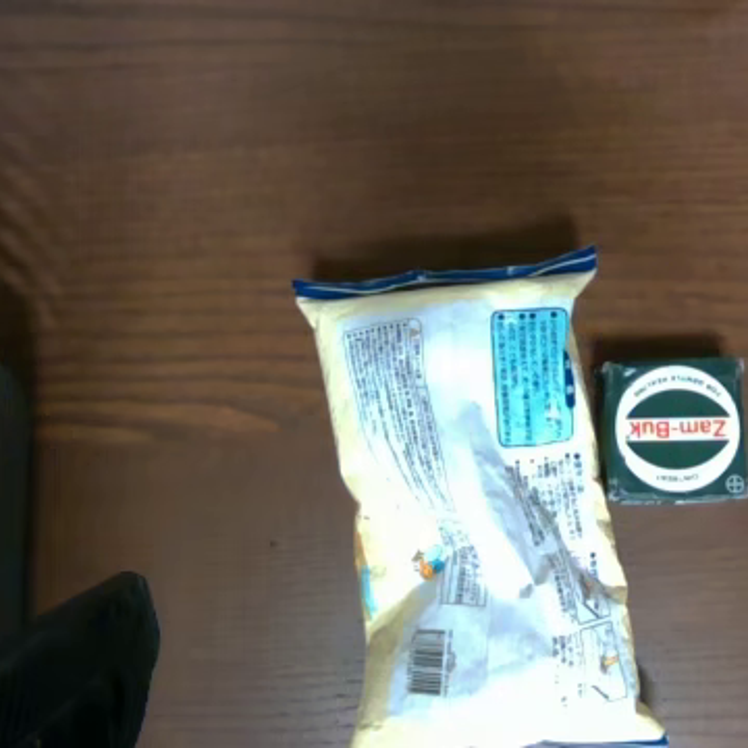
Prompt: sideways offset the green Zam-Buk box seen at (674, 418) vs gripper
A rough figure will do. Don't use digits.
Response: right: three inches

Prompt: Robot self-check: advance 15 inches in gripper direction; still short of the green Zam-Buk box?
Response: no

